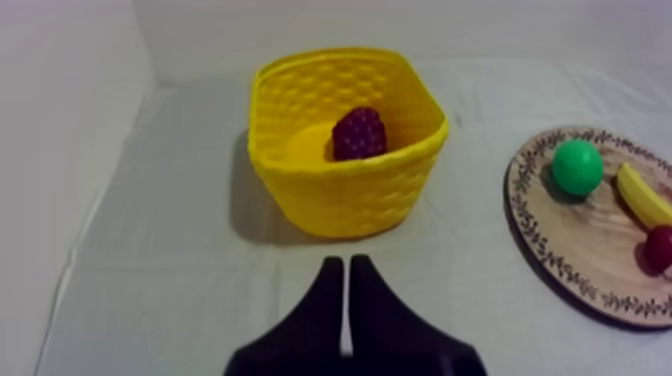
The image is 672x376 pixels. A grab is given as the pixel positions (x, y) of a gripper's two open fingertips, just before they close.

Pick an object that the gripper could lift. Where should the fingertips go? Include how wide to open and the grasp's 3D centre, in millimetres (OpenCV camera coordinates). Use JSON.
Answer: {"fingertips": [[547, 159], [604, 181]], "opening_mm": 80, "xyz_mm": [291, -26, 402]}

